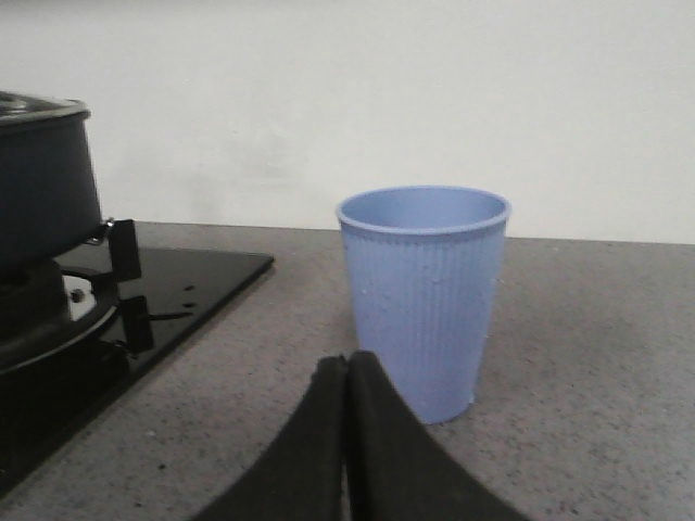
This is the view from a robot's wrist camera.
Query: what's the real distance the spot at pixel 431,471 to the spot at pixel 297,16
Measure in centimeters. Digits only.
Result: 52.9
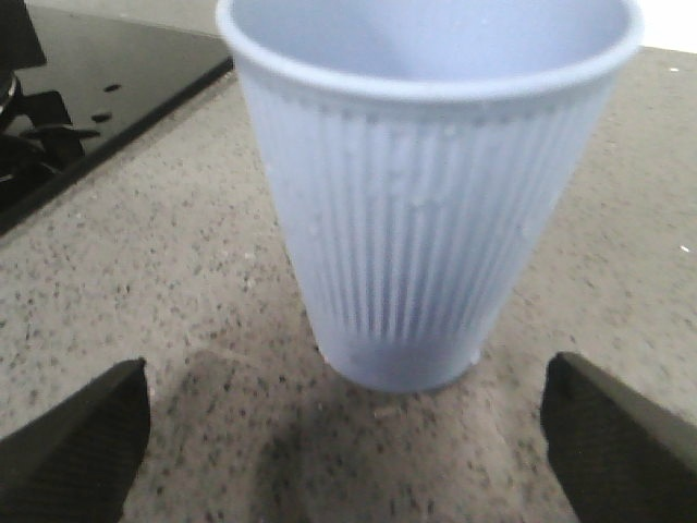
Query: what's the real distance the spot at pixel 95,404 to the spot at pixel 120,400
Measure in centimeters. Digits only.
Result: 0.8
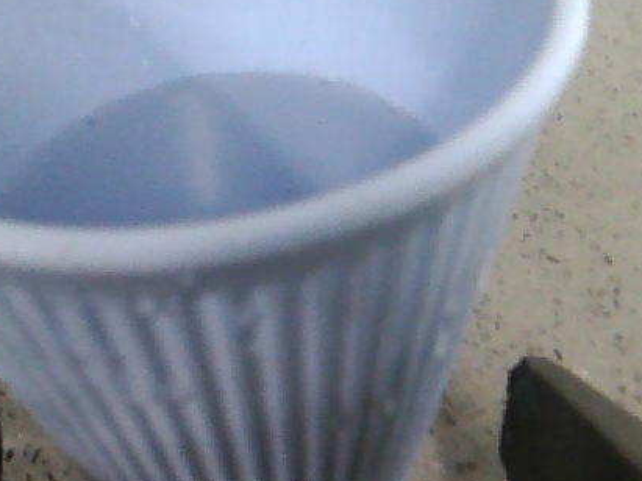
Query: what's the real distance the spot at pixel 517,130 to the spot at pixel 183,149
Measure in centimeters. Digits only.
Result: 7.7
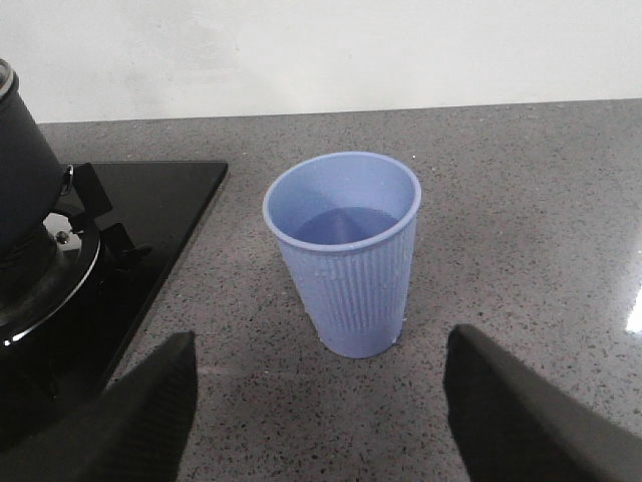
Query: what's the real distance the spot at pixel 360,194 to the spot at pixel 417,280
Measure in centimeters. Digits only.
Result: 8.7
